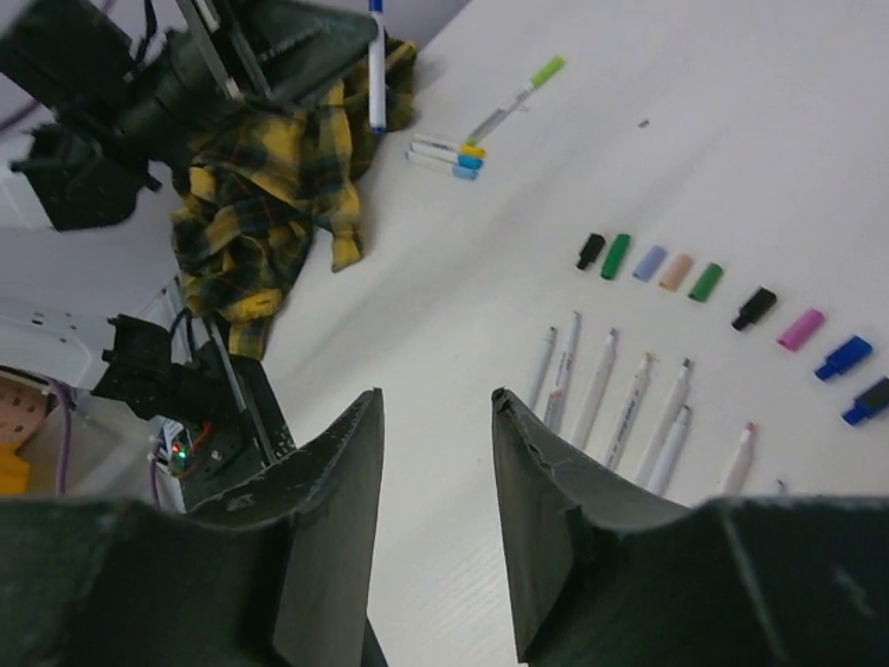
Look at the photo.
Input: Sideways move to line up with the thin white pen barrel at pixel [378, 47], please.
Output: 3.9 centimetres left, approximately.
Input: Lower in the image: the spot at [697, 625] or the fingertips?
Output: In the image, the spot at [697, 625] appears lower than the fingertips.
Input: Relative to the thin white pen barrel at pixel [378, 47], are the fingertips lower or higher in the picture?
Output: The fingertips are lower in the picture.
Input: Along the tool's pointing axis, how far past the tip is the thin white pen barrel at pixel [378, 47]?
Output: About 27.4 centimetres along the axis.
